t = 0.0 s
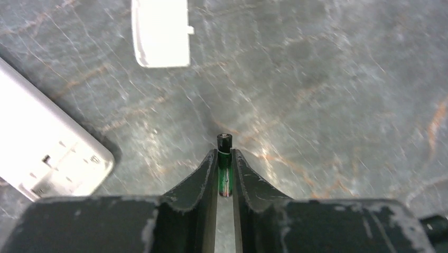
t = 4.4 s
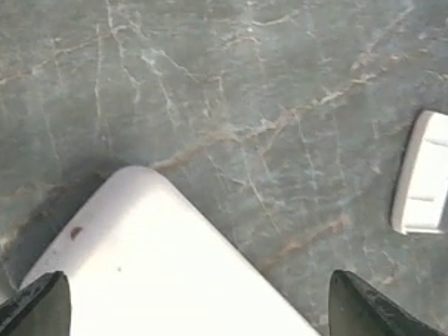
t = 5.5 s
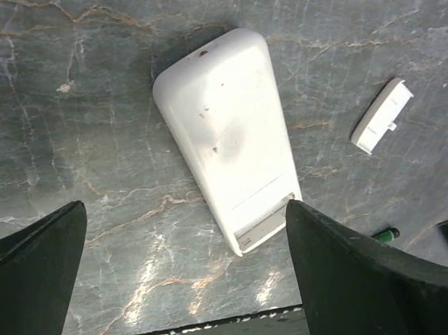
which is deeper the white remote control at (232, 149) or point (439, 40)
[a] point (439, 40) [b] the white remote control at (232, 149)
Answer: [a] point (439, 40)
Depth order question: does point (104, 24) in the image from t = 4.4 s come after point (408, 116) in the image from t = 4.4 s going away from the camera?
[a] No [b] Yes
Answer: [a] No
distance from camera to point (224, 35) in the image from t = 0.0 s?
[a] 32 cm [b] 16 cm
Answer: [b] 16 cm
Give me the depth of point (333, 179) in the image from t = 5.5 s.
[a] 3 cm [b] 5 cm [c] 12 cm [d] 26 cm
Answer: [d] 26 cm
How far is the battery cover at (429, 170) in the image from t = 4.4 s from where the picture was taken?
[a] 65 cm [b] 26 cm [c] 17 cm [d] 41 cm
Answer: [b] 26 cm
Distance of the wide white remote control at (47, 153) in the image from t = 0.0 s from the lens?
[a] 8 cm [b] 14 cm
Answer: [b] 14 cm
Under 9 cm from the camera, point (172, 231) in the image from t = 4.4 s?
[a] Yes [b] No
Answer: [b] No
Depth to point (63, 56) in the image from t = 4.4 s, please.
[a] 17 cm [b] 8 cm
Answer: [a] 17 cm
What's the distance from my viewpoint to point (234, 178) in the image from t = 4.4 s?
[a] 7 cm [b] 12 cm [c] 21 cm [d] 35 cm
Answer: [c] 21 cm
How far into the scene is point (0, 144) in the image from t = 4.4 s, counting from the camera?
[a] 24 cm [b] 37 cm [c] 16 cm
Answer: [c] 16 cm
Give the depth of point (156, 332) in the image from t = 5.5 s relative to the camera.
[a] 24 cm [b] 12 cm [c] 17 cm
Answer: [a] 24 cm
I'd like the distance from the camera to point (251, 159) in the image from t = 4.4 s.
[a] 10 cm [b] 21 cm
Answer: [b] 21 cm
